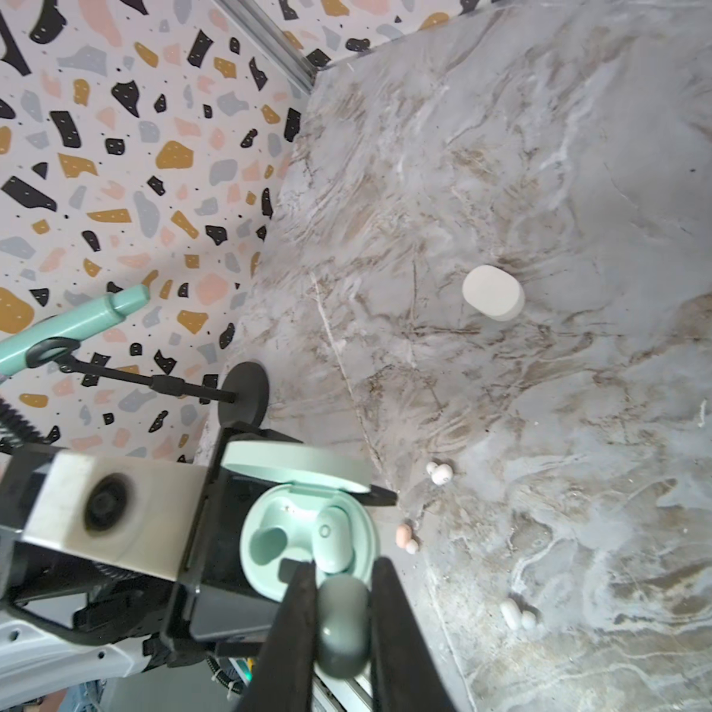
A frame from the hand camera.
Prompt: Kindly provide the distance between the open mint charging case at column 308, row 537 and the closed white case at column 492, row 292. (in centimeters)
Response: 29.7 centimeters

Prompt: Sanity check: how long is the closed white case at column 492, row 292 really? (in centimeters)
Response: 6.3 centimeters

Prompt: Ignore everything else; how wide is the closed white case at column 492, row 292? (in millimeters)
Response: 42 millimeters

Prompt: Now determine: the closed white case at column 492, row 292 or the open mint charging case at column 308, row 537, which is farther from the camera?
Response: the closed white case

